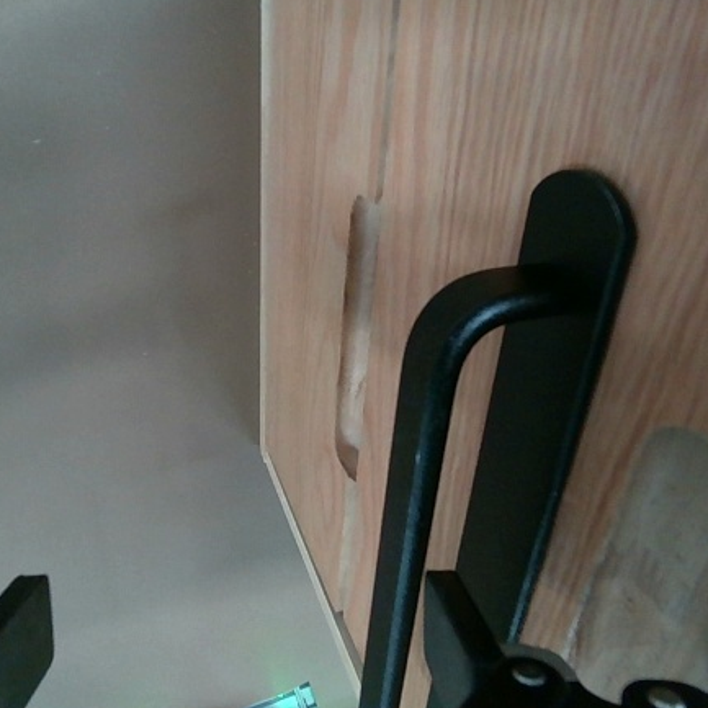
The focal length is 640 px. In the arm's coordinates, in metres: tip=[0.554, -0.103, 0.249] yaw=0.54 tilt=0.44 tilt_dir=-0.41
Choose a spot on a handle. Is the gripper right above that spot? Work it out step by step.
Handle: pixel (416, 489)
Where the gripper would land: (145, 239)
Offset right in the picture ≈ 0.040 m
Offset up in the picture ≈ 0.025 m (measured in the arm's xy plane; from this camera angle, the point appears below the landing spot)
Picture right, in the arm's axes = (cos(yaw), sin(yaw)) = (cos(0.54), sin(0.54)) = (0.858, 0.514)
Picture up, in the arm's axes = (-sin(yaw), cos(yaw)) = (-0.514, 0.858)
Move = offset right × picture right + offset up × picture up = 0.040 × (0.858, 0.514) + 0.025 × (-0.514, 0.858) = (0.021, 0.042) m
Target = tip + move = (0.554, -0.103) + (0.021, 0.042) = (0.575, -0.061) m
Length of the move = √(0.021² + 0.042²) = 0.047 m
Lined up (within 0.02 m)? 0.047 ≥ 0.02, so no
